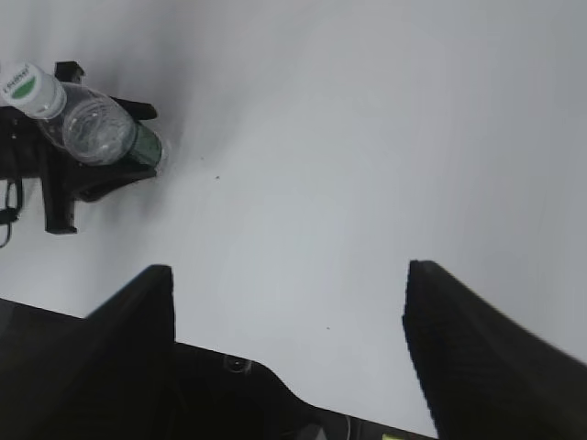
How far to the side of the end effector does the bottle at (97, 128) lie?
left by 149 millimetres

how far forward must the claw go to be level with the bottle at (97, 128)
256 millimetres

